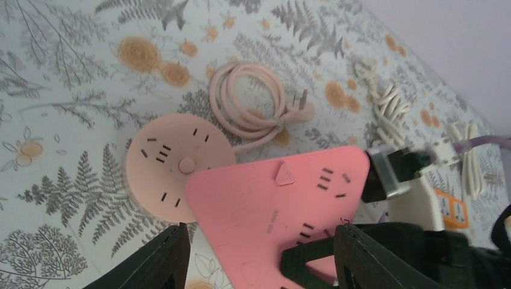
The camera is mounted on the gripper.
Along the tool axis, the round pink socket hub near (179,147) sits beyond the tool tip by 14.1 cm.
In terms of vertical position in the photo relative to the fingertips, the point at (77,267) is further down.
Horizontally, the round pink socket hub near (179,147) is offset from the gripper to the left.
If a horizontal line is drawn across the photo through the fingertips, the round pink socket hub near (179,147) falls above it.
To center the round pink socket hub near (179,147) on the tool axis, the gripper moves 7.3 cm to the left and 3.1 cm down.
